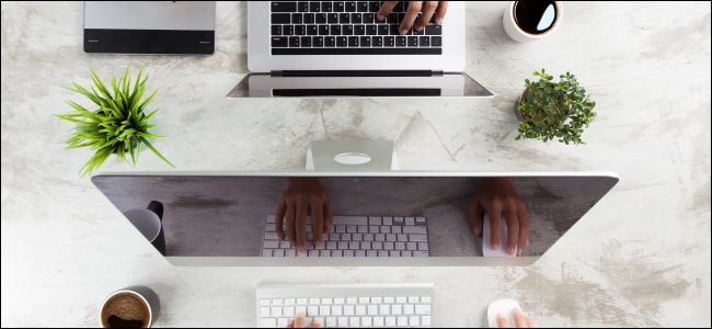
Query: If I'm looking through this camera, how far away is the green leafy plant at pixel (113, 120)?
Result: approx. 79.4 cm
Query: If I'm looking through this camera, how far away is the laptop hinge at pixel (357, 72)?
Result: approx. 84.2 cm
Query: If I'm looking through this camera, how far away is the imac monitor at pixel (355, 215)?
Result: approx. 66.8 cm
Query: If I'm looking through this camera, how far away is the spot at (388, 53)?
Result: approx. 82.9 cm
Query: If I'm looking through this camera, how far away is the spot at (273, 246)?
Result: approx. 73.1 cm
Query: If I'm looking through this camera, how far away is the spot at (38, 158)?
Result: approx. 89.9 cm
